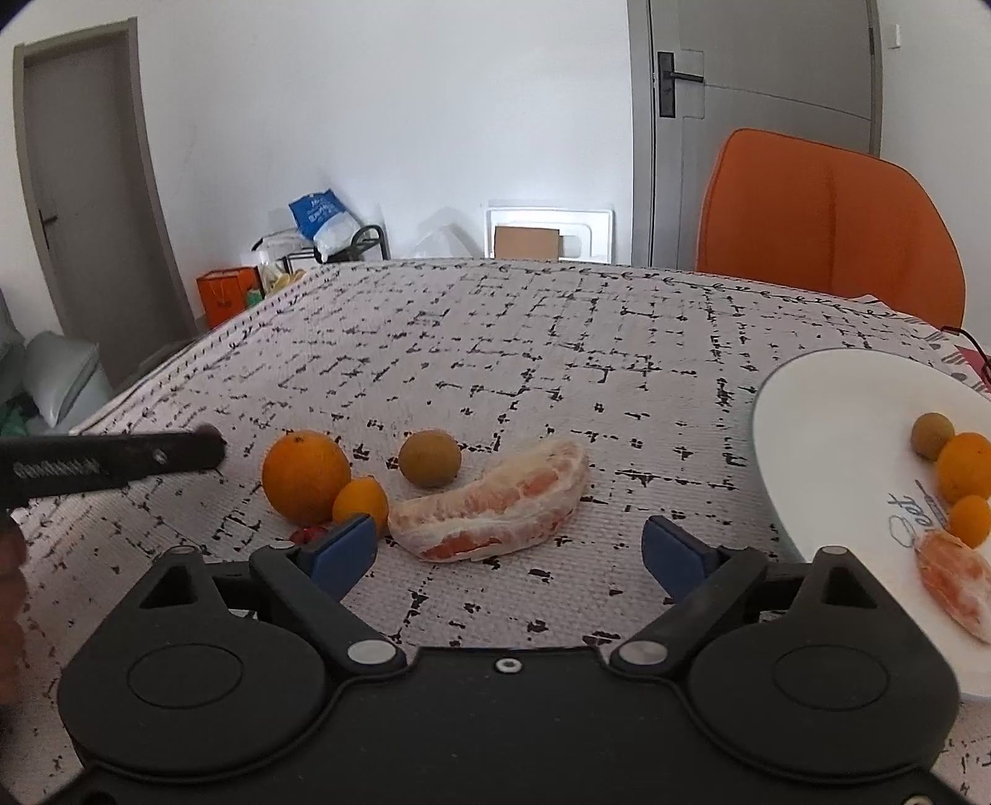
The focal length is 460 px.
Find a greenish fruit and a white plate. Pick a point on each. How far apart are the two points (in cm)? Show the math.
Greenish fruit: at (430, 457), depth ~ 19.6 cm
White plate: at (824, 446), depth ~ 18.0 cm
Offset across the image ~ 18.2 cm
Depth offset = 19.6 - 18.0 = 1.6 cm
Total distance = sqrt(offset across the image**2 + depth offset**2) = sqrt(18.2**2 + 1.6**2) = 18.3 cm
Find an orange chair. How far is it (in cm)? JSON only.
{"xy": [830, 230], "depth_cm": 53.4}
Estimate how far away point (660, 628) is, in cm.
6.2
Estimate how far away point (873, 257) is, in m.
0.51
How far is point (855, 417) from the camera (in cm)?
19.0
